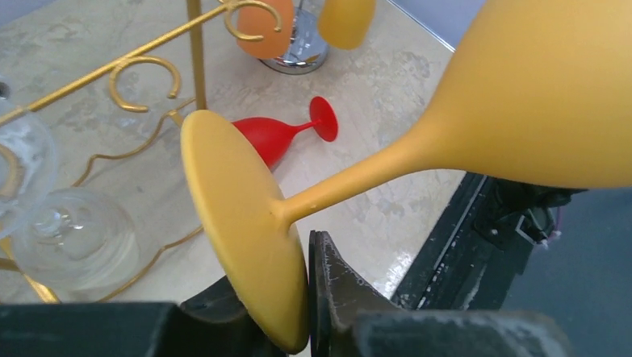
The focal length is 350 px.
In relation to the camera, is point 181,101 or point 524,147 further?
point 181,101

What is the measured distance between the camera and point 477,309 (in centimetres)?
52.2

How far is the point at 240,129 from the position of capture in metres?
0.460

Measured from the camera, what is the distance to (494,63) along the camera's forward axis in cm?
8.1

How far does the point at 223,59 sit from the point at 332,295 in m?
0.583

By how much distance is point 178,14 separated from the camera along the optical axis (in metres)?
0.600

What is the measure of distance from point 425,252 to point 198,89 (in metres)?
0.408

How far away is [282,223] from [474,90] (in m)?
0.062

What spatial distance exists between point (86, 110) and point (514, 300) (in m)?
0.709

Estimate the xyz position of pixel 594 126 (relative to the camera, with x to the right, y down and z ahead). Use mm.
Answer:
(61, -11, 74)

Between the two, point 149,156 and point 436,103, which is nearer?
point 436,103

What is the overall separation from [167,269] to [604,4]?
0.477m

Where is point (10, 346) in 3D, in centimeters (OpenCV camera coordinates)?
(-2.7, 1.5, 3.1)

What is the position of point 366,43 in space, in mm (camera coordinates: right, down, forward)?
(99, -267, 683)

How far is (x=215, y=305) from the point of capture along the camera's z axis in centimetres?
6.9

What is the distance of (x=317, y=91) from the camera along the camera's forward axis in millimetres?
611

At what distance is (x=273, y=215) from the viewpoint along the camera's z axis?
0.100 m

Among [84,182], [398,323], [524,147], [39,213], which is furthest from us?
[84,182]

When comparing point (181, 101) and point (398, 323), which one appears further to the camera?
point (181, 101)

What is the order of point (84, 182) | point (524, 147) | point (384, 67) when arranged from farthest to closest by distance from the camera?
point (384, 67)
point (84, 182)
point (524, 147)

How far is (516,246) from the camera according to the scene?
58.0 centimetres

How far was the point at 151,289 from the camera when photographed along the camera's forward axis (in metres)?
0.433

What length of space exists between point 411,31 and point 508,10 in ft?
2.368
